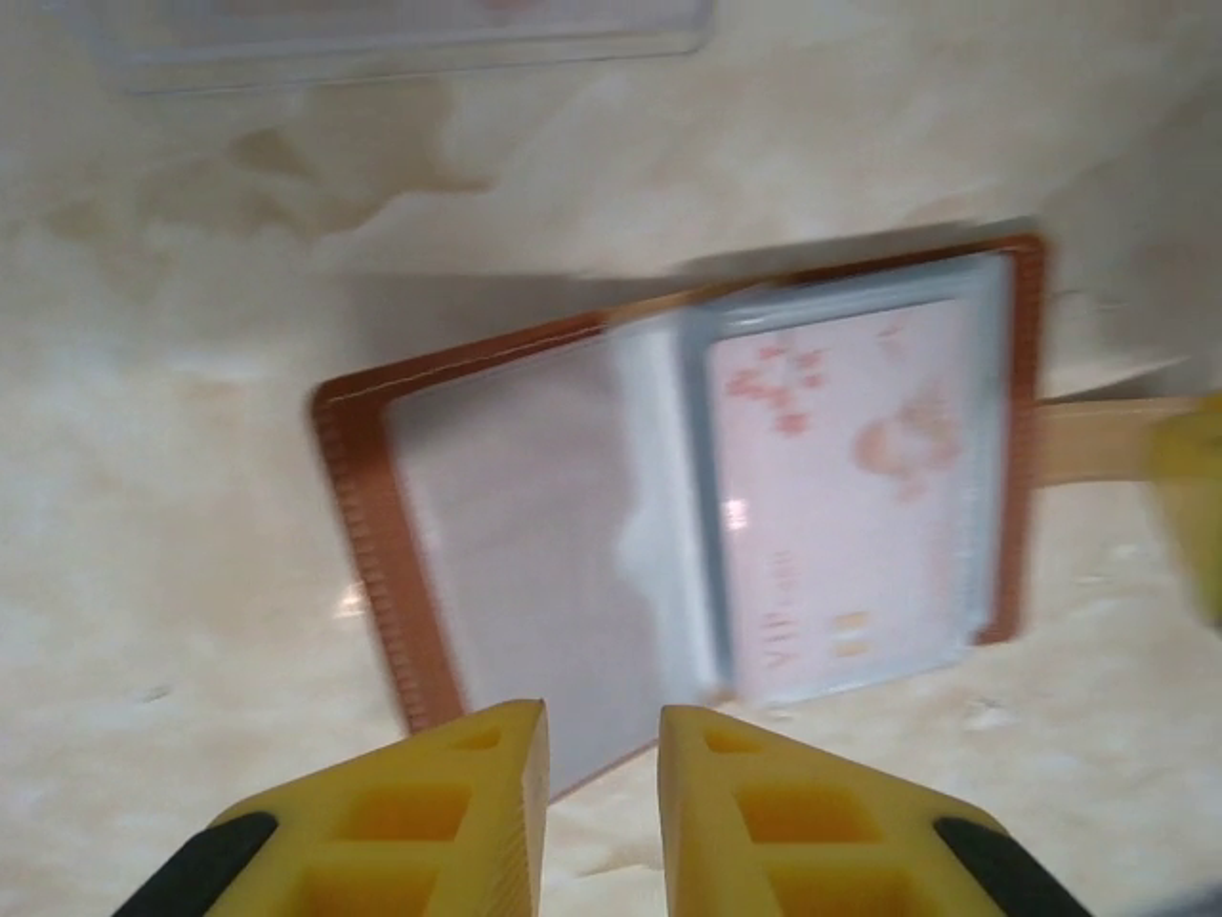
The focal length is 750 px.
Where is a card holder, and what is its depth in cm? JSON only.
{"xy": [537, 482], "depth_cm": 14.7}
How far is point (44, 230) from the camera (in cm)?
13.4
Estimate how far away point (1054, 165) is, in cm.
15.9
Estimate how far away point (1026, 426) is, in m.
0.174
